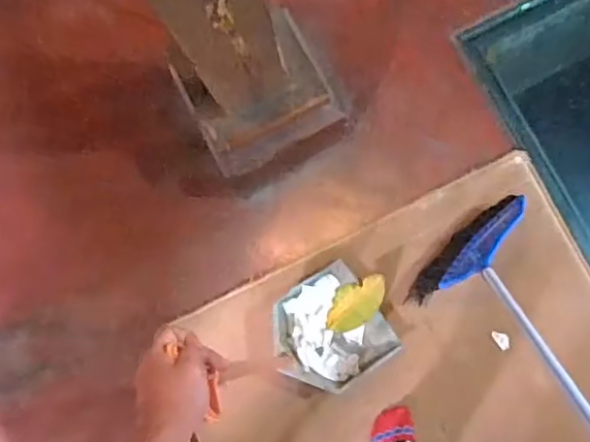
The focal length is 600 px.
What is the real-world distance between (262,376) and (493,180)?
2.232 ft

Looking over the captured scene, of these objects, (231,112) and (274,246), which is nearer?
(231,112)

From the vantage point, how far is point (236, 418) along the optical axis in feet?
4.278

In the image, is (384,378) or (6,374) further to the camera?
(6,374)

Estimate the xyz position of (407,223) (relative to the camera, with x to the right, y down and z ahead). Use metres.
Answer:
(0.259, 0.009, 1.346)

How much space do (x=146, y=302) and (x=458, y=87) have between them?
887mm

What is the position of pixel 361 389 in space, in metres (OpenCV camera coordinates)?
(0.151, 0.375, 1.297)

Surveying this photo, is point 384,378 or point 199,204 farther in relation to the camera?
point 199,204

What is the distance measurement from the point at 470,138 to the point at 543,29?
34.6cm

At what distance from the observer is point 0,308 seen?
1.458 metres

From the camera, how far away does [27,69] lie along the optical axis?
1586 millimetres

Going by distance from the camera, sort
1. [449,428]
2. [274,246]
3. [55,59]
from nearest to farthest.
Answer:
[449,428] < [274,246] < [55,59]

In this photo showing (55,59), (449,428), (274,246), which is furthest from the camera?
(55,59)

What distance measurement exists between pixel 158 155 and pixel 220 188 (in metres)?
0.169

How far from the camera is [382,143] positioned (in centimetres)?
137.4

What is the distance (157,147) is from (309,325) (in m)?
0.567

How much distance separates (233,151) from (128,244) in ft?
1.230

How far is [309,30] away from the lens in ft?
5.074

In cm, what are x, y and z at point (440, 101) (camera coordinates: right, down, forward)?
(34.3, -27.3, 140.0)

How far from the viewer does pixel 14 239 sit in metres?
1.517

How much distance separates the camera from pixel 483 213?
1298 millimetres

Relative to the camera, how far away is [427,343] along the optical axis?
1299 mm

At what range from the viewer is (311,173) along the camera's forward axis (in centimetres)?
141.3
